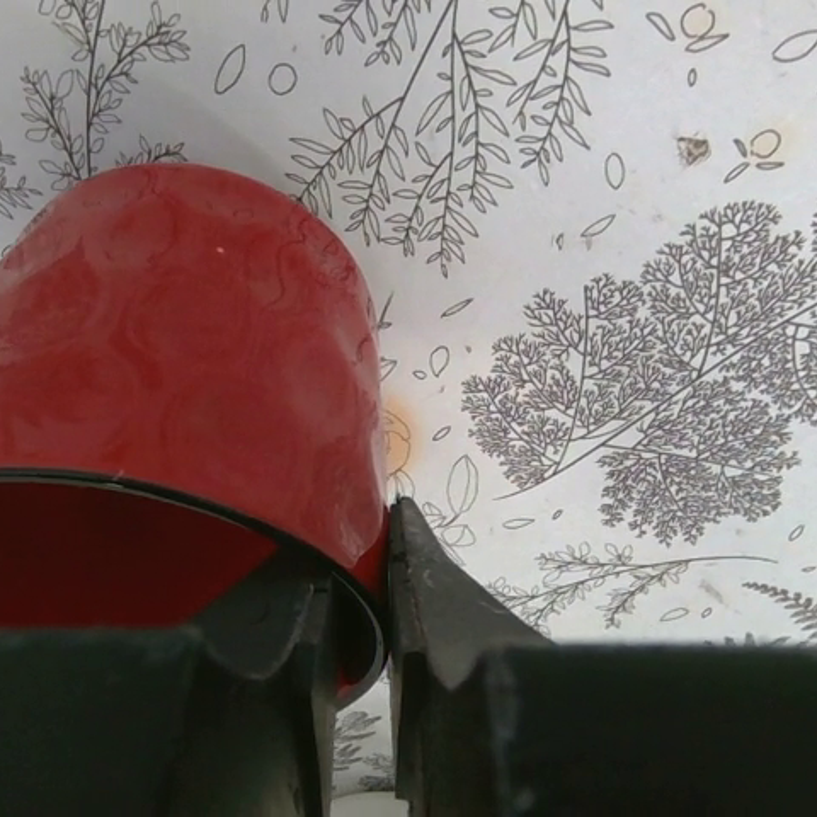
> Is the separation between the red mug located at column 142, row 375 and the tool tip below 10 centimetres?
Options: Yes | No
Yes
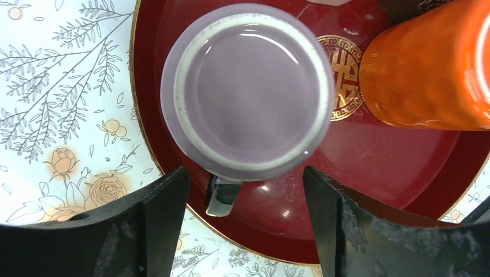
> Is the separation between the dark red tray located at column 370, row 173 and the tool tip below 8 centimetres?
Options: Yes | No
No
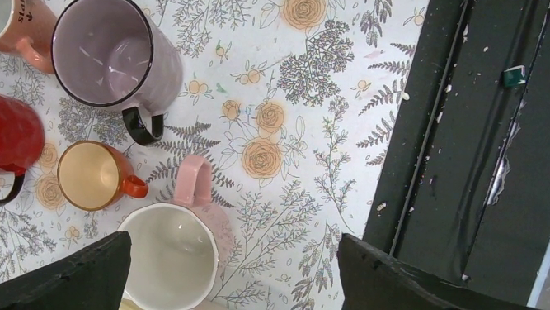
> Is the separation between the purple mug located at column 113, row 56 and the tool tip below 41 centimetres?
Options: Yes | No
Yes
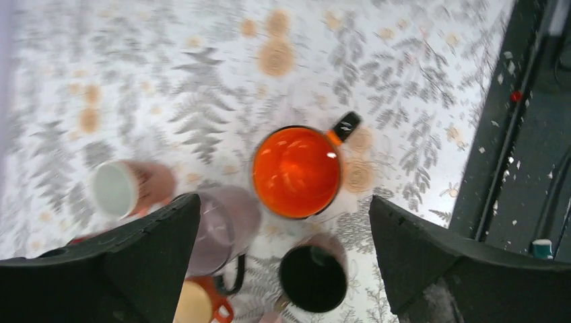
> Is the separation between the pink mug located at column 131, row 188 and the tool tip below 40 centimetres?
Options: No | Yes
Yes
